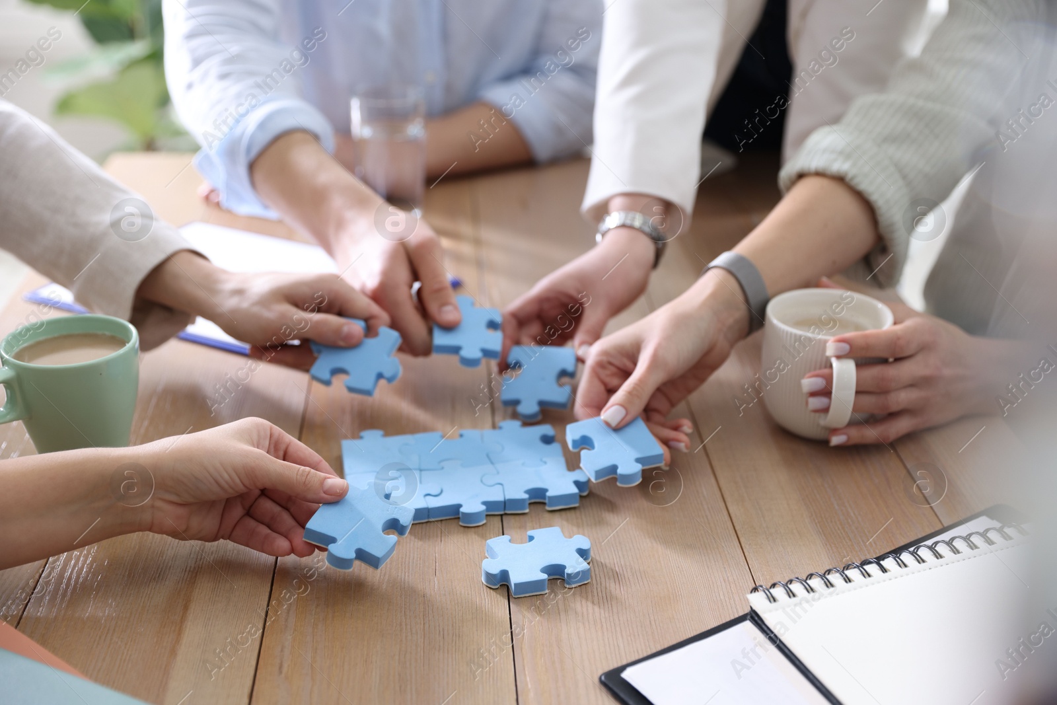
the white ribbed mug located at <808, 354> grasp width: 8.5 centimetres
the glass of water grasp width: 6.8 centimetres
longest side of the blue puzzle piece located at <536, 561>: 6.5 centimetres
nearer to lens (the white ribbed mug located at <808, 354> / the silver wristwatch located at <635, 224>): the white ribbed mug
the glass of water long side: 11.8 centimetres
